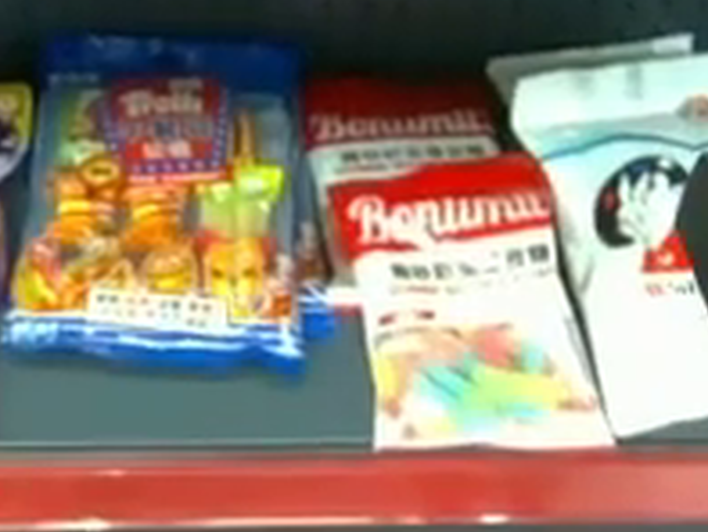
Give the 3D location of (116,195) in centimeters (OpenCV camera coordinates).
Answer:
(-13.7, -3.9, 67.0)

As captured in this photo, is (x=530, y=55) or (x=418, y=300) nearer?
(x=418, y=300)

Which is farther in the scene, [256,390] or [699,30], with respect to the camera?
[699,30]

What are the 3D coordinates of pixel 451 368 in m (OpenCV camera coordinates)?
(0.048, 0.055, 0.652)

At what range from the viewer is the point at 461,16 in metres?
0.791

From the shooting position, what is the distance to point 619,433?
0.661m

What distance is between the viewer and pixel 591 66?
0.786 metres

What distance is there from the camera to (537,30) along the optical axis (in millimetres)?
812

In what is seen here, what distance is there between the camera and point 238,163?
699mm

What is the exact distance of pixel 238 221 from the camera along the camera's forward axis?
67.7cm

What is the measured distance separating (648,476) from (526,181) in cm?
17.3

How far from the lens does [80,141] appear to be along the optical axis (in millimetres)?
688

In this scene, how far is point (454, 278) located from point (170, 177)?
6.69 inches

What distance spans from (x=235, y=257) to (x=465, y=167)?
5.83 inches

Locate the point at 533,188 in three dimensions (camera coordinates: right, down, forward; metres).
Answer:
(0.098, -0.043, 0.699)

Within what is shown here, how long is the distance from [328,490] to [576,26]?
1.199 feet

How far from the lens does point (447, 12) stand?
0.789 metres

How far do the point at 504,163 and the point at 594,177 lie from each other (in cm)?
5.0

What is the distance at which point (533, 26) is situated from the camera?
809 mm

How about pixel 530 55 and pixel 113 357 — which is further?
pixel 530 55

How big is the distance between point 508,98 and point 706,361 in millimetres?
211
